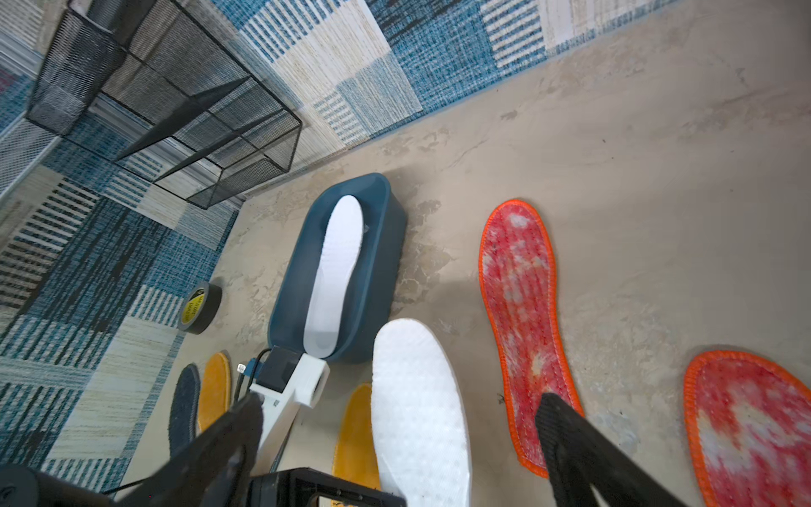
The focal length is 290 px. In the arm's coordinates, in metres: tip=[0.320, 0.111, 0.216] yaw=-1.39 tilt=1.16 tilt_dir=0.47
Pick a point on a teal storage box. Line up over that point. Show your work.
Teal storage box: pixel (370, 291)
Going straight down, the gripper lands at: (534, 445)
Error right in the picture ≈ -0.135 m
Error up in the picture ≈ 0.143 m
Picture right, in the arm's axes = (cos(yaw), sin(yaw)) = (cos(-1.39), sin(-1.39)) = (0.180, -0.984)
Picture up, in the arm's axes = (-sin(yaw), cos(yaw)) = (0.984, 0.180)
Move = error right * picture right + error up * picture up = -0.135 * (0.180, -0.984) + 0.143 * (0.984, 0.180) = (0.116, 0.159) m
Goal = tip + move = (0.320, 0.111) + (0.116, 0.159) = (0.436, 0.270) m
Distance to move = sqrt(0.116^2 + 0.159^2) = 0.197 m
Lined up already (within 0.02 m)? 0.197 >= 0.02, so no
